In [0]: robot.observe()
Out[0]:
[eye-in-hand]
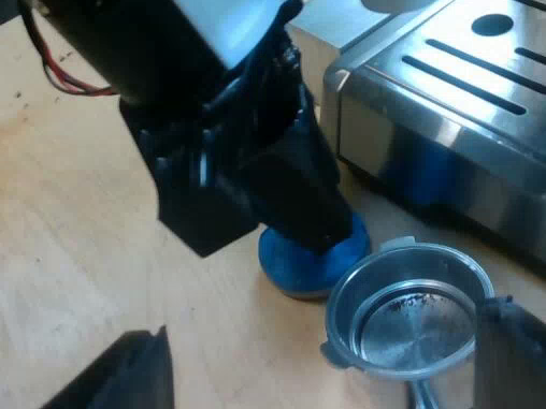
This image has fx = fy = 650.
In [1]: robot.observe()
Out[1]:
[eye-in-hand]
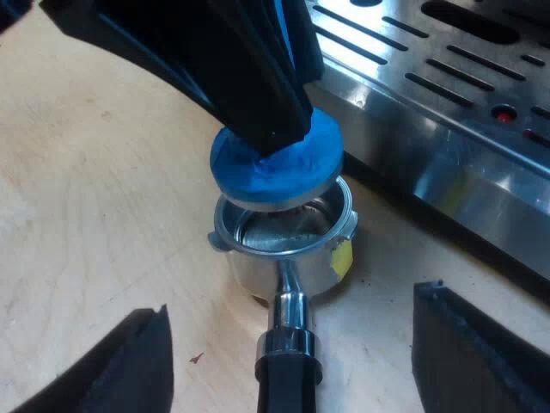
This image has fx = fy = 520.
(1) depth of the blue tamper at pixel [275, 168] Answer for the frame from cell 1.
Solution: Roughly 0.185 m from the viewpoint.
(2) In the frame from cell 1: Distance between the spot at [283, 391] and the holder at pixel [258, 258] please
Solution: roughly 0.051 m
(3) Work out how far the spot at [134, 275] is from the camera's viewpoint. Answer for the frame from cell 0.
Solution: It's roughly 0.327 m from the lens.
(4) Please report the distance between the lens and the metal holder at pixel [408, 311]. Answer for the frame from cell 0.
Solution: Roughly 0.250 m.
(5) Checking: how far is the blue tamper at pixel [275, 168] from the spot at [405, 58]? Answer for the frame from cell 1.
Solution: Roughly 0.115 m in a straight line.
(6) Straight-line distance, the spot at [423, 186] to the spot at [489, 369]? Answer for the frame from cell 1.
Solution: Roughly 0.162 m.
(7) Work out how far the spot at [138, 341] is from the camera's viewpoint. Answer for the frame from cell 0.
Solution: The spot at [138, 341] sits about 0.113 m away.
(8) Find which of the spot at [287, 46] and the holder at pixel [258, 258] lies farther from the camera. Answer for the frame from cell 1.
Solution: I think the holder at pixel [258, 258].
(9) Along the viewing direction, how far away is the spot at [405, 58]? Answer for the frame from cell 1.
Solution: 0.259 m from the camera.
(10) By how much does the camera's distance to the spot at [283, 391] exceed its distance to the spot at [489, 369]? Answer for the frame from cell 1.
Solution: By about 0.107 m.
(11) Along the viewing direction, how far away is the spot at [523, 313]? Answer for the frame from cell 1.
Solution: I'd say 0.227 m.
